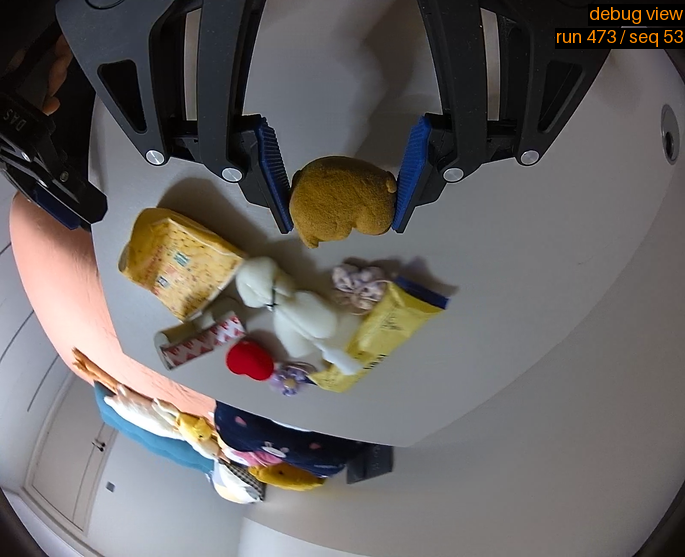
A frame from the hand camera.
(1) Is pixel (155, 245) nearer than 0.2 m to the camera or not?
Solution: yes
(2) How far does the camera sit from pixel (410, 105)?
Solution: about 0.115 m
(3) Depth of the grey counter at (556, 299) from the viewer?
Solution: about 0.184 m
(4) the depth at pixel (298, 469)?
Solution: about 0.556 m
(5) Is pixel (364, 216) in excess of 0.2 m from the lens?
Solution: no
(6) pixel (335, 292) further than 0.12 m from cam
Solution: yes
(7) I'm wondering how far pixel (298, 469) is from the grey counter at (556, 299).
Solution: about 0.672 m
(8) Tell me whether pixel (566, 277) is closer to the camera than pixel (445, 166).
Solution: no
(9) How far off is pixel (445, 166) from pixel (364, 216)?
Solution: about 0.039 m
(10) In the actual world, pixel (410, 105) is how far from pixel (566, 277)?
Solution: about 0.190 m
